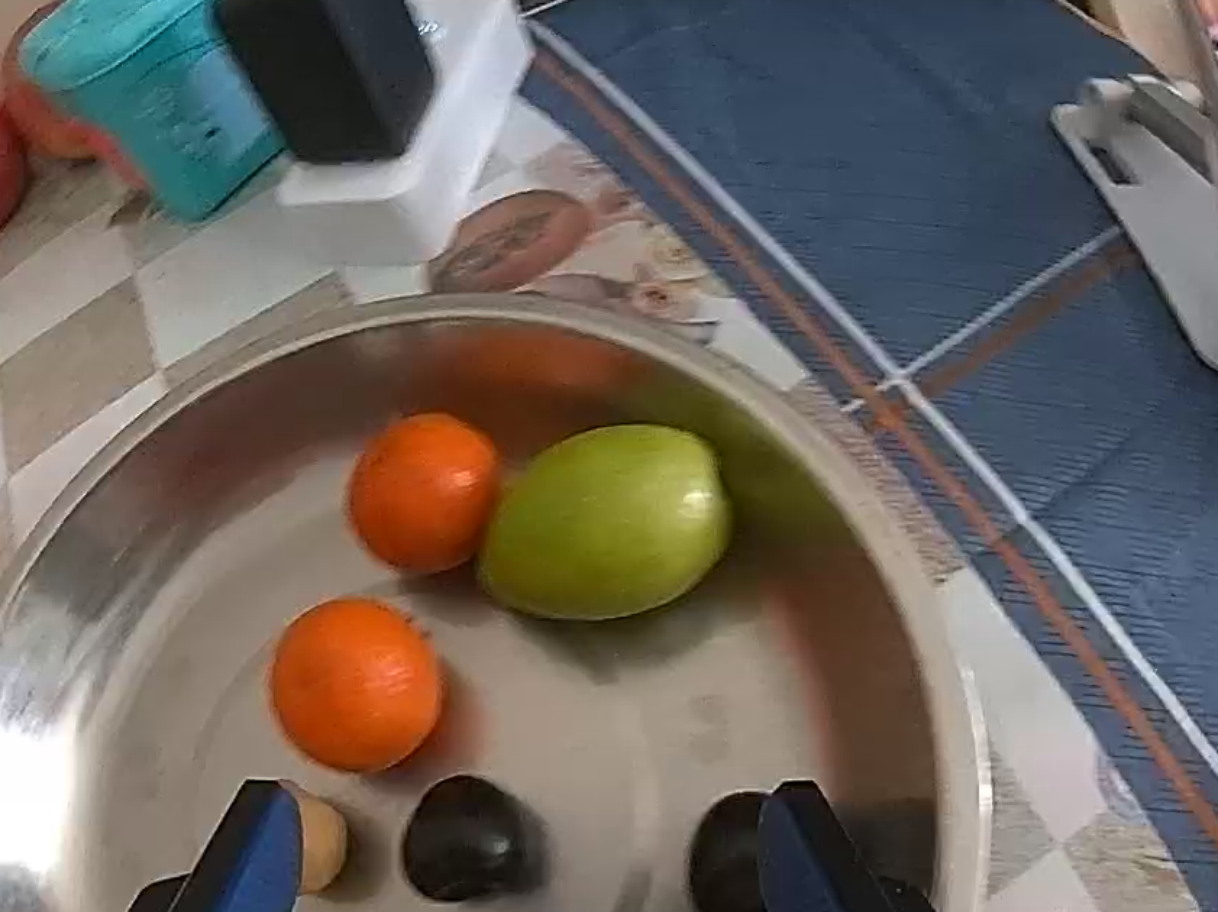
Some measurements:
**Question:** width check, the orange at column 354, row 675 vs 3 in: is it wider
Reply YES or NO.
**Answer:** NO

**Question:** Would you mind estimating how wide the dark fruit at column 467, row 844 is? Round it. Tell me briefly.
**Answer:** Probably around 1 in.

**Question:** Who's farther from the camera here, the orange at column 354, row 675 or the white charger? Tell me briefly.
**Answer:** The white charger is deeper.

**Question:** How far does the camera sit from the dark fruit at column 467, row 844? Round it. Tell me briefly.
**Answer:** Around 6 in.

